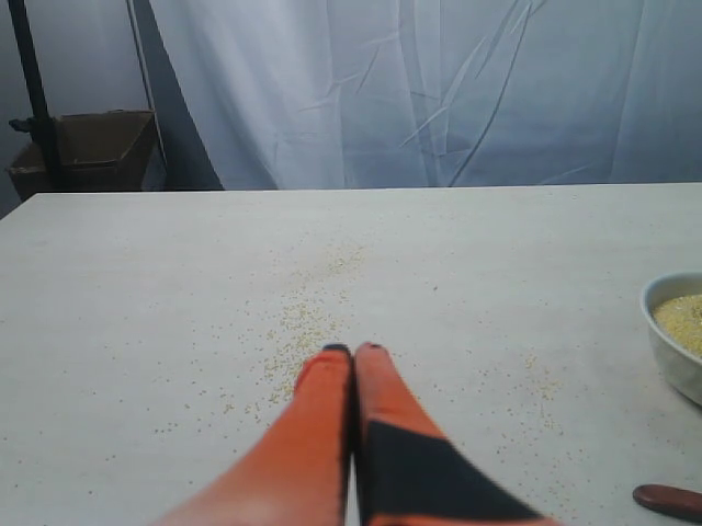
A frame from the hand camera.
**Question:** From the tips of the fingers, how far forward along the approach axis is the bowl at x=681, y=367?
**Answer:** ~203 mm

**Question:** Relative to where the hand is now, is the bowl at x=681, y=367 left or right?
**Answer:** right

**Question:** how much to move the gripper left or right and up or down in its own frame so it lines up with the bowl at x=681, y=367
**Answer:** 215 mm right / 132 mm down

